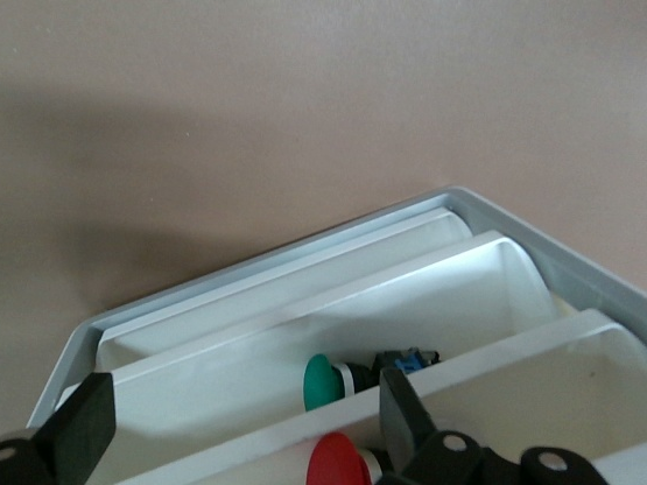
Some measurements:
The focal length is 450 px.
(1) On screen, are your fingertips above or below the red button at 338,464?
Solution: above
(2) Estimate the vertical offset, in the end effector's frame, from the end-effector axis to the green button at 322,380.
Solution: 30 mm down
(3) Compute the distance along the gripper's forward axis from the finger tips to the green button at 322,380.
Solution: 63 mm
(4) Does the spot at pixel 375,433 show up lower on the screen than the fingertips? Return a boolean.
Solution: true
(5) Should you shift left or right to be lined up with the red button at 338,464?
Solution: right
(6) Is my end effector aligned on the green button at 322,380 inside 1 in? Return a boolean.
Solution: false
